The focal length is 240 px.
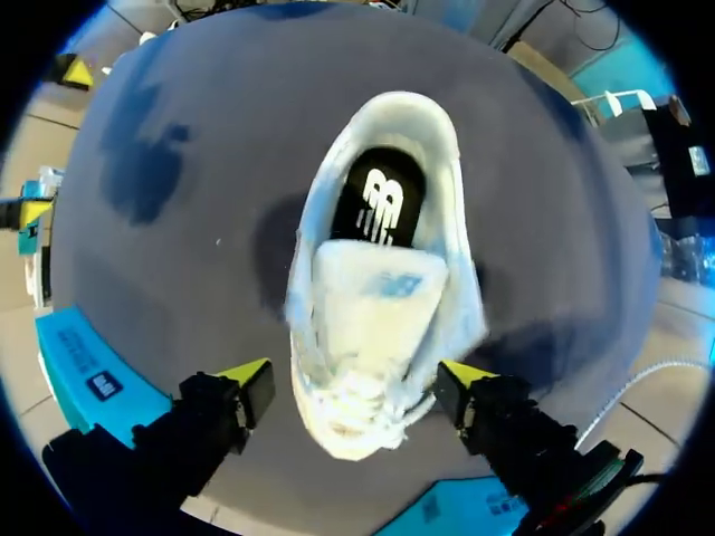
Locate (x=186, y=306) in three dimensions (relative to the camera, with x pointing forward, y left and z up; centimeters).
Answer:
(21.3, 19.0, -3.7)

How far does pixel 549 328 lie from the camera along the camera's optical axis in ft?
0.708

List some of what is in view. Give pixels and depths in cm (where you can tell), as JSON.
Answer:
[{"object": "black insole", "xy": [380, 201]}, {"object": "white tongue", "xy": [374, 285], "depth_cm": 11.6}]

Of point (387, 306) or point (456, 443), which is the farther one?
point (456, 443)

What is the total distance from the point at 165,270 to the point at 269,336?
15.1 cm

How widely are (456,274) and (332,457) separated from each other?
27.3 cm

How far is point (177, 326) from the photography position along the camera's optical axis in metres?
0.216

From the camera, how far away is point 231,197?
7.95 inches

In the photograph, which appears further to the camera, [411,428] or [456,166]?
[411,428]

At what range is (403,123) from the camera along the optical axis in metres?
0.097

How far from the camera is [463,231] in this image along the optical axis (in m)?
0.121

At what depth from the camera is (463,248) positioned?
119mm

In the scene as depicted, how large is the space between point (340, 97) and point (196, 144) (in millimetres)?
170

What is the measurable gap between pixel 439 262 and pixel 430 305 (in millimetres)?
22

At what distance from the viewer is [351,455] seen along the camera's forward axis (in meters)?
0.158

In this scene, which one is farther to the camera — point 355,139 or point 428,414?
point 428,414

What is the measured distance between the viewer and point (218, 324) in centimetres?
21.5

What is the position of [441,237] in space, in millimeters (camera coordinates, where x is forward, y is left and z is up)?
(128, -49, 21)
